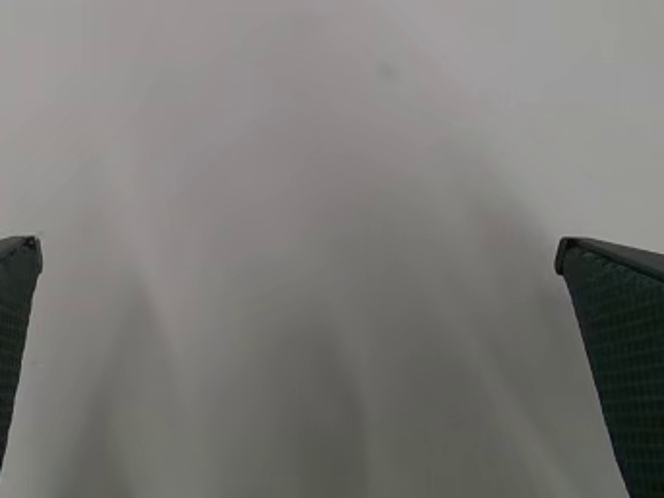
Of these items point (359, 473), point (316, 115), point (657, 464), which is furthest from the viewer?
point (316, 115)

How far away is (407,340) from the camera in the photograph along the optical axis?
13.1cm

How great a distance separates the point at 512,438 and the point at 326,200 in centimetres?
5.2

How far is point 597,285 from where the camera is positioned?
0.100 metres

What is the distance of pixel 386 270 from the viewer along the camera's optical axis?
0.451ft

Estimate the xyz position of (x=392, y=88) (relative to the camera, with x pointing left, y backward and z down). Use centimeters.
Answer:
(-1.2, -16.1, -3.3)

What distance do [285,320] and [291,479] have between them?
26 millimetres

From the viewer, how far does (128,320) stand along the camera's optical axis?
0.130 metres

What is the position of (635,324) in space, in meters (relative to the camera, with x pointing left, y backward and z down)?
(-0.033, -0.091, 0.008)

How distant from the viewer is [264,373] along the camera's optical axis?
127mm

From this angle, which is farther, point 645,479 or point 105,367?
point 105,367

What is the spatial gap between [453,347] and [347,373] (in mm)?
18

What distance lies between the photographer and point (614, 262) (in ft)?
0.315

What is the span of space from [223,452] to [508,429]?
0.043m

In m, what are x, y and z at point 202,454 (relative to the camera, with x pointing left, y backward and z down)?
(0.020, -0.119, 0.032)

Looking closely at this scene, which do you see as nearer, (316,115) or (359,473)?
(359,473)

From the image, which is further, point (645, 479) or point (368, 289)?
point (368, 289)

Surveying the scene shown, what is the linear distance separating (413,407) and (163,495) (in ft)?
0.133

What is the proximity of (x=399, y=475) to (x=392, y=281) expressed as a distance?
33mm

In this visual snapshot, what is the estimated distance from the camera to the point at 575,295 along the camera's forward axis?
4.14 inches

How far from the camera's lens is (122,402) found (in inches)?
4.82

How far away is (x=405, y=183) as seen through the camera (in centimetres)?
14.8

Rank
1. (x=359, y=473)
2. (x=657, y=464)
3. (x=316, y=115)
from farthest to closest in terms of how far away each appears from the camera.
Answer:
(x=316, y=115) → (x=359, y=473) → (x=657, y=464)
